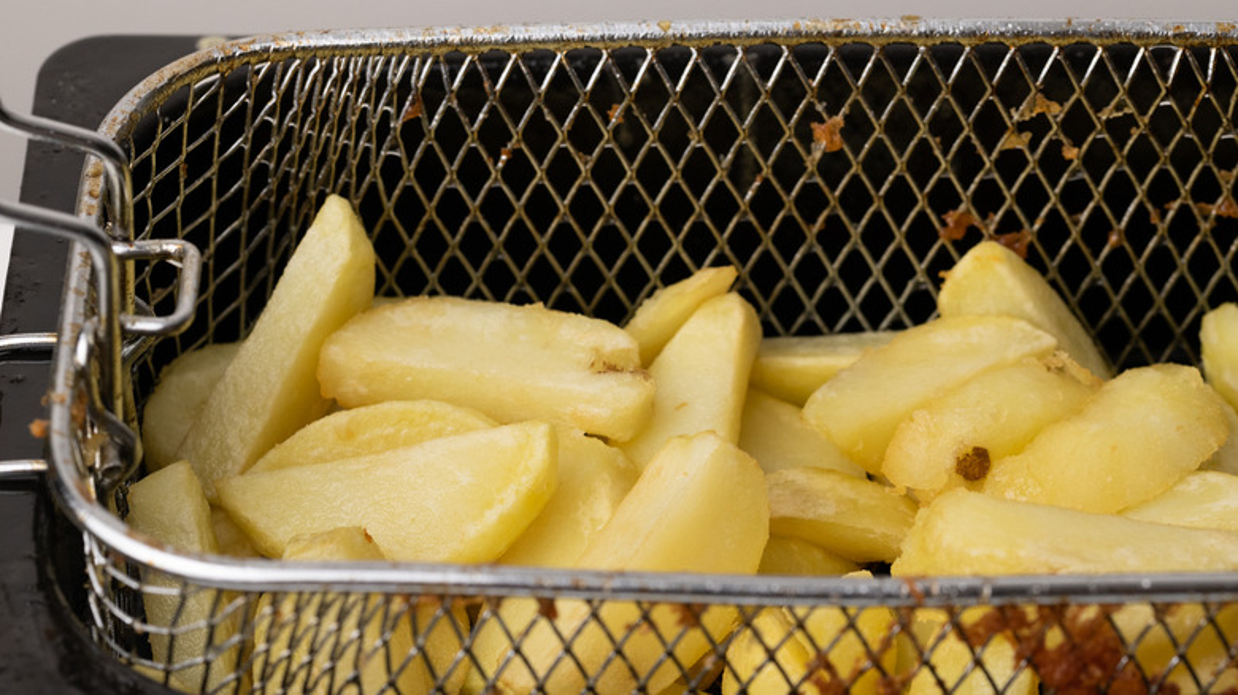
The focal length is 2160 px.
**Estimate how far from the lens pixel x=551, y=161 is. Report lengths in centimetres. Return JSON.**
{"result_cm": 50.2}

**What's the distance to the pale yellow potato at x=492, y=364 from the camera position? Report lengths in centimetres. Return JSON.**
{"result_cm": 43.9}

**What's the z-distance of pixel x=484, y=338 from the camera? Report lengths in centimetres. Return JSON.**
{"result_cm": 44.6}

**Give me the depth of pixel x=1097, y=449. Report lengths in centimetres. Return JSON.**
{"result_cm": 41.3}

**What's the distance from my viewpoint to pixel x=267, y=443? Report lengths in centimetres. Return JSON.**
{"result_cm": 44.3}

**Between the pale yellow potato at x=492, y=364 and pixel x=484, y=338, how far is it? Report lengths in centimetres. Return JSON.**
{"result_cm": 0.9}

